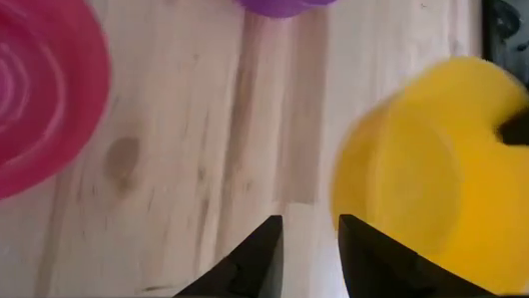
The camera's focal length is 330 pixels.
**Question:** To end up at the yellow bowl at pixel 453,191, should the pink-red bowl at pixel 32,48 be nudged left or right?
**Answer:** Right.

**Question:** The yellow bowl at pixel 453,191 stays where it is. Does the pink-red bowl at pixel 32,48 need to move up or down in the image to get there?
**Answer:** Down.

